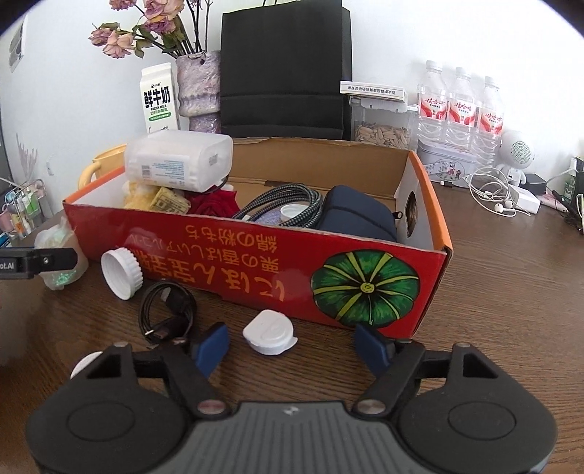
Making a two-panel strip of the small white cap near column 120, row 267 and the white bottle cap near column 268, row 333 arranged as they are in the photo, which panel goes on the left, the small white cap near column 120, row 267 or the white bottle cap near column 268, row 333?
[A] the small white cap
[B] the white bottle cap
[A]
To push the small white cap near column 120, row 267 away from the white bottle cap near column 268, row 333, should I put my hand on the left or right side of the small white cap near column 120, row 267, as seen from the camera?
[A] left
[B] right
[B]
